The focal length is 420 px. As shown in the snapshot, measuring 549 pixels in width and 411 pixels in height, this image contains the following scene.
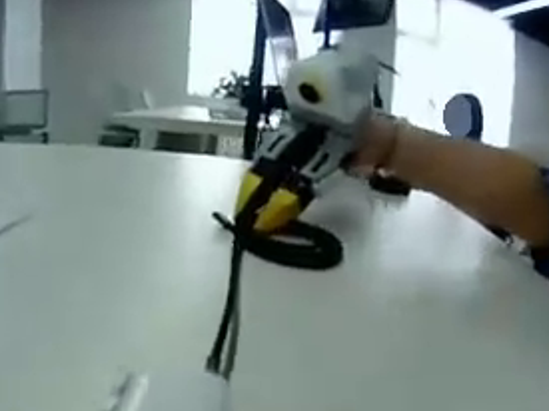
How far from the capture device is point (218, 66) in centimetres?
465.2

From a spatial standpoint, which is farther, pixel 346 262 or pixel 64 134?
pixel 64 134

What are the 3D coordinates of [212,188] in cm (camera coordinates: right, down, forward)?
(-8.1, -2.2, 54.9)

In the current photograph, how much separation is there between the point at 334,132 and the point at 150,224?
195 millimetres

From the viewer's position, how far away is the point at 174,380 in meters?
0.111

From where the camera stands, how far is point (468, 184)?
17.07 inches

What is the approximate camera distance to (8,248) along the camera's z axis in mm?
269

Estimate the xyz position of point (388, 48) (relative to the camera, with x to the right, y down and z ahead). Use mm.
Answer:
(1471, -1871, 4726)

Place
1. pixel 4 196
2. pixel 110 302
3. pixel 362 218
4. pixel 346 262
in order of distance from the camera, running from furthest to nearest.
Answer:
pixel 362 218 → pixel 4 196 → pixel 346 262 → pixel 110 302

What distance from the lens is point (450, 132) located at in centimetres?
206.0

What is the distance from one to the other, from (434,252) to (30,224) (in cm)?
40.8

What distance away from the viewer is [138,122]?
218.4cm

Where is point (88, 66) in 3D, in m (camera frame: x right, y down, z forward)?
(-2.138, -1.783, 4.628)

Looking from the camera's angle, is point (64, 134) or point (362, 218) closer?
point (362, 218)

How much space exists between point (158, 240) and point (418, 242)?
0.953 feet

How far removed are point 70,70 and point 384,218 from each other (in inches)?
201.49

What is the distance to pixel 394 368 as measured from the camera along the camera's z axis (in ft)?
0.689

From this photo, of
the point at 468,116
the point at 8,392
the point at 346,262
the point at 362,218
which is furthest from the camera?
the point at 468,116

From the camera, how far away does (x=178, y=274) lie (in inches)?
10.86

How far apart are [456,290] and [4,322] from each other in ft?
1.122

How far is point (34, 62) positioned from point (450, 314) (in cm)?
482.9

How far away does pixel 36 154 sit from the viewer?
68.5 centimetres
